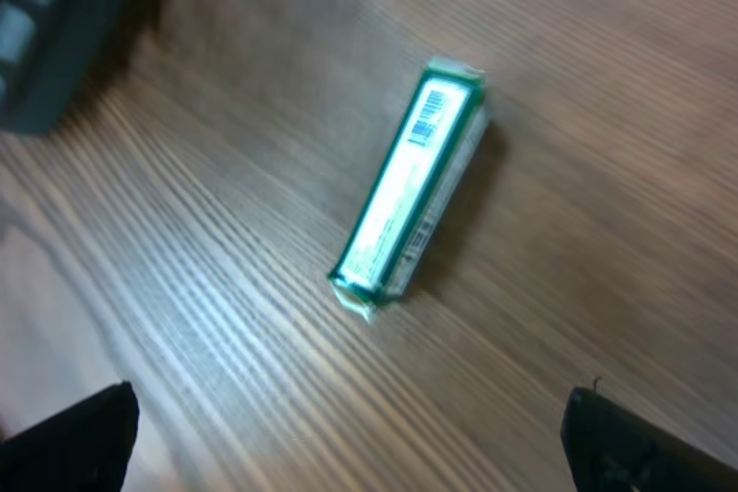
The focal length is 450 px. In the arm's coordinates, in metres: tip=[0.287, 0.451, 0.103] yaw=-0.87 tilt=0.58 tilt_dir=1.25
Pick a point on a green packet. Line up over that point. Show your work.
Green packet: at (443, 125)
Spot straight below the gripper: (429, 337)
Error right in the picture: about 0.011 m
Error up in the picture: about 0.084 m
Picture right, in the arm's axes = (cos(yaw), sin(yaw)) = (cos(-0.87), sin(-0.87)) = (0.645, -0.764)
Picture up, in the arm's axes = (-sin(yaw), cos(yaw)) = (0.764, 0.645)
Move = error right * picture right + error up * picture up = 0.011 * (0.645, -0.764) + 0.084 * (0.764, 0.645) = (0.071, 0.046) m
New position = tip + move = (0.287, 0.451) + (0.071, 0.046) = (0.358, 0.497) m
Distance to move = sqrt(0.071^2 + 0.046^2) = 0.085 m
Lined up before the move (within 0.02 m)? 0.085 >= 0.02, so no
